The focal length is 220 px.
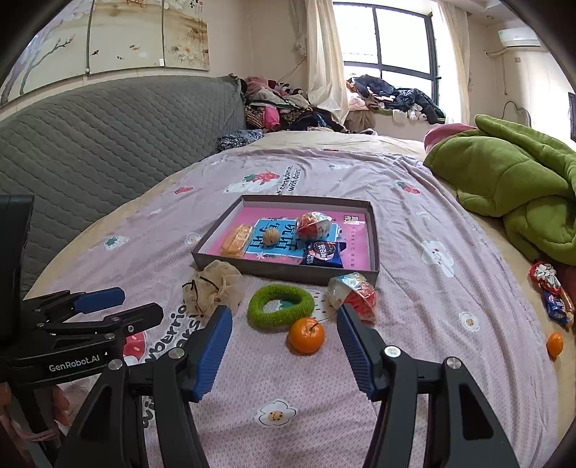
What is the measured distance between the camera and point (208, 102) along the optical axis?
114.4cm

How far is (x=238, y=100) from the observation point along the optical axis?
1479 mm

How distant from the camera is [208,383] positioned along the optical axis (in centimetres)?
7.0

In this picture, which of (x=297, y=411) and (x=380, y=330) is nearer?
(x=297, y=411)

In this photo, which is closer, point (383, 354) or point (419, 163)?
point (383, 354)

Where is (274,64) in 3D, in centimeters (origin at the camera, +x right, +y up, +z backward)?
(-13.7, 227.4, -197.4)

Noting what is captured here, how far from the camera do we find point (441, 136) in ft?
1.971

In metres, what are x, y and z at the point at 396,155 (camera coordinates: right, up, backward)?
(0.496, 0.433, -0.837)

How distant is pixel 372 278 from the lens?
11.34 inches

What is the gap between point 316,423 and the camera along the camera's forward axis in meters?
0.154

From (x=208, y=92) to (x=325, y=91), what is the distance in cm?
139.1

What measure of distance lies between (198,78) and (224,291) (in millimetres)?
1619

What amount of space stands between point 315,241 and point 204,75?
1.860 metres

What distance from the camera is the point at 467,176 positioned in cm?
48.8

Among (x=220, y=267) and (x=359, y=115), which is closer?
(x=220, y=267)

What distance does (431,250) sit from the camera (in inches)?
13.38

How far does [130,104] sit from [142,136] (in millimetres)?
179

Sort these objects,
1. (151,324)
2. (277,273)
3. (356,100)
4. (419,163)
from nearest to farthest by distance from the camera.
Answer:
(151,324) → (277,273) → (419,163) → (356,100)

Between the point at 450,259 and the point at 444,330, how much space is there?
0.166m

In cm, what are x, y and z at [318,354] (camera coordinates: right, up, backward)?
(3.5, -11.1, -22.0)

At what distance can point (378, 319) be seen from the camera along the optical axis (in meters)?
0.250

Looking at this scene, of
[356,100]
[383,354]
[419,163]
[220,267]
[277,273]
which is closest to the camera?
[383,354]

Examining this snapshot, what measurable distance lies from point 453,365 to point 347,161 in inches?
31.60
